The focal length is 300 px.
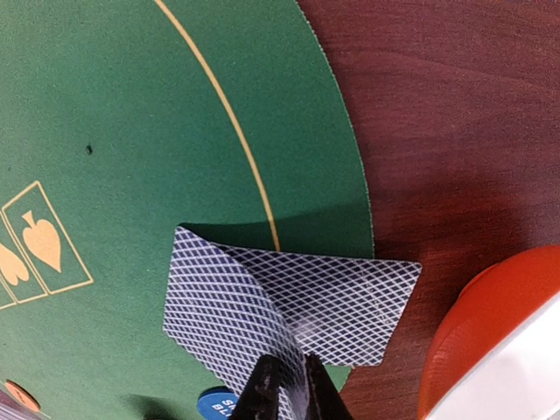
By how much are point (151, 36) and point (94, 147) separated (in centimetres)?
4.7

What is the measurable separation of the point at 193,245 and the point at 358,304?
7.0cm

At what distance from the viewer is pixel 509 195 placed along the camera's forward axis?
0.10 m

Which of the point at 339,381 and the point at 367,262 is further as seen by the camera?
the point at 339,381

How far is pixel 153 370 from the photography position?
143 mm

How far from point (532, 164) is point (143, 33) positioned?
163 mm

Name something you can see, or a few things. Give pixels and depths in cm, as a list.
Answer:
- bent card (219,297): 10.6 cm

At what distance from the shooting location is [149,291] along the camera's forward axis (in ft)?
0.40

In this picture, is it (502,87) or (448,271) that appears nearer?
(502,87)

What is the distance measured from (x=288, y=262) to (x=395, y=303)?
0.05 meters

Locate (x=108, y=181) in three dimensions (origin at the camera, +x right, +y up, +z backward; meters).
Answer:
(-0.069, 0.010, -0.103)

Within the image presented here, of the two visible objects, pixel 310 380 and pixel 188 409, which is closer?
pixel 310 380

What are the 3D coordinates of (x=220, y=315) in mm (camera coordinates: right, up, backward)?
(-25, -41, -107)

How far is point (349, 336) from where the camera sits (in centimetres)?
12.0

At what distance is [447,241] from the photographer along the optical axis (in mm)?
111

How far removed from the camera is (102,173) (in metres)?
0.10

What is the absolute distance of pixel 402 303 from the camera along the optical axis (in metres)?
0.12

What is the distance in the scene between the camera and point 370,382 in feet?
0.47
